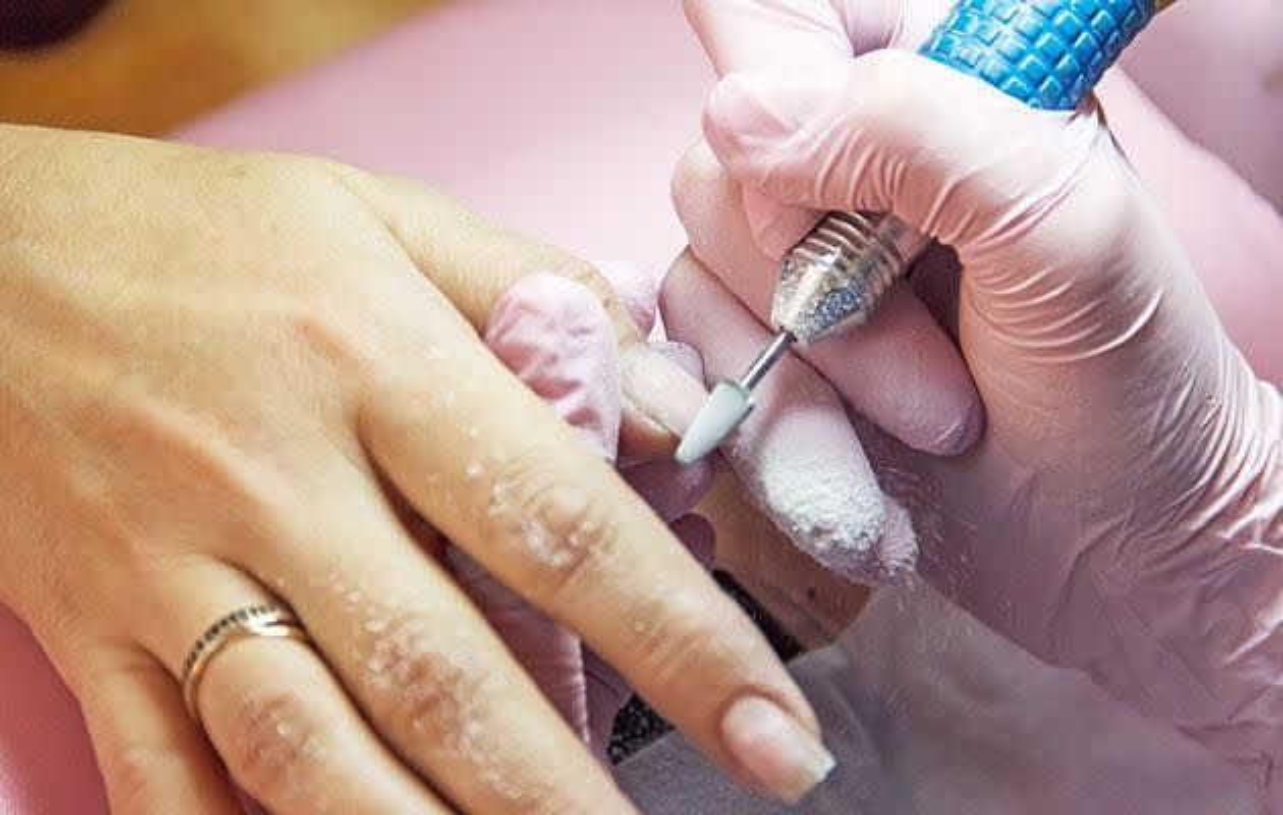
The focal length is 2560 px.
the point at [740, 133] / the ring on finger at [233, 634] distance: 4 inches
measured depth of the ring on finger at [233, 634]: 15 inches
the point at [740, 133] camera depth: 16 inches
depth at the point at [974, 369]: 17 inches
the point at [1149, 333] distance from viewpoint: 16 inches
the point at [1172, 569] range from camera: 17 inches
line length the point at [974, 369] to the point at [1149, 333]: 1 inch
